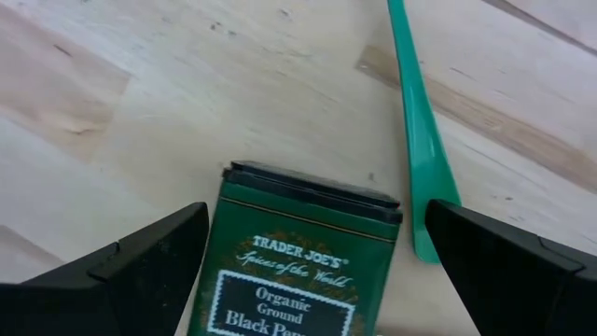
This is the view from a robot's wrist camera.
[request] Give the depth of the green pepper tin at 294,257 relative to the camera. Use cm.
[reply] Depth: 9.2 cm.
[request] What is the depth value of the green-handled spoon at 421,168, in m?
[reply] Estimated at 0.113 m.
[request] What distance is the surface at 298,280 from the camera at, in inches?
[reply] 3.6 in.
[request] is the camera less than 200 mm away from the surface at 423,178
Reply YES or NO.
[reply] YES.
